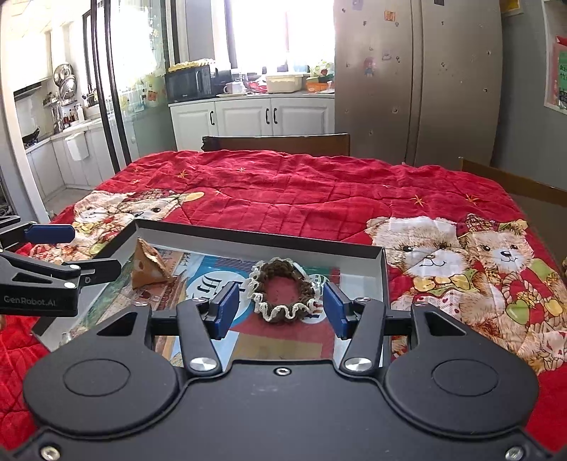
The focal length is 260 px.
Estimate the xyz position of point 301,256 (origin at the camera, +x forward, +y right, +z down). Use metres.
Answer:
(0.281, 0.020, 0.035)

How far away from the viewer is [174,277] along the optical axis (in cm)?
27.7

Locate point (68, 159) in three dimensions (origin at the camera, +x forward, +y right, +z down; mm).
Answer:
(2394, -2624, -788)

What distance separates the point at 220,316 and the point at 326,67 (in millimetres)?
1923

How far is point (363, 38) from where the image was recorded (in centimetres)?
100.2

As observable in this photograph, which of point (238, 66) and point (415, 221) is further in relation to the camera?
point (238, 66)

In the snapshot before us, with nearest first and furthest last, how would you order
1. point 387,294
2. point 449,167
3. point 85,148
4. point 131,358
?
point 131,358, point 387,294, point 449,167, point 85,148

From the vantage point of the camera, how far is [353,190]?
443 millimetres

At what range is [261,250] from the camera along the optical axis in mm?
291

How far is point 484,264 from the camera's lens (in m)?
0.265

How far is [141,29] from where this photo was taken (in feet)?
4.933

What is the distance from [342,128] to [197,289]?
1.236 meters

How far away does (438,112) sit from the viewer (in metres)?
1.073

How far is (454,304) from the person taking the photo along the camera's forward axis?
0.700ft

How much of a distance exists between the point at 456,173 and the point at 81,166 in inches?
131.69

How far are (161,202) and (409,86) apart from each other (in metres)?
1.222

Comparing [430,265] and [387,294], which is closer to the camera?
[387,294]

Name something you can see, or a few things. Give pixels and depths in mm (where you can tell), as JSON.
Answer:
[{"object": "crocheted ring", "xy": [284, 291]}, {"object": "shallow box", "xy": [384, 279], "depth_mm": 225}, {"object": "red quilt", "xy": [300, 191], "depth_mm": 444}]
